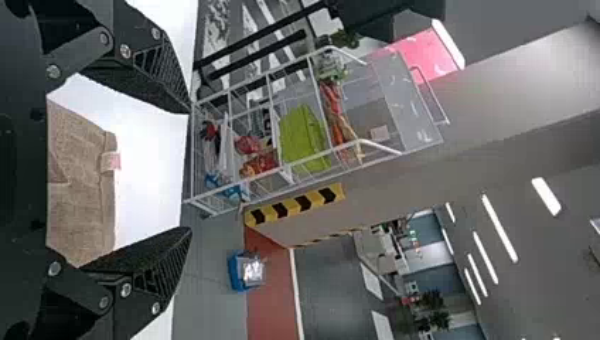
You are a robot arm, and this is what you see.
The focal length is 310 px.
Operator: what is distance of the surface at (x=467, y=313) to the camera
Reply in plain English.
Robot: 12.58 metres or so.
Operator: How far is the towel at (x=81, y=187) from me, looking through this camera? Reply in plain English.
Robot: 0.37 metres, roughly.
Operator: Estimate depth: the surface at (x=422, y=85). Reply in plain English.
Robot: The camera is 2.24 metres from the surface at (x=422, y=85).
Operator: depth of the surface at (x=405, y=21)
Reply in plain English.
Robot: It's roughly 6.48 metres from the lens.
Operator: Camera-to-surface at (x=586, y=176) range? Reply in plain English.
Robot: Looks like 2.64 metres.
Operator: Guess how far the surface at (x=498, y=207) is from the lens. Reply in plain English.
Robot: It's roughly 5.35 metres from the lens.
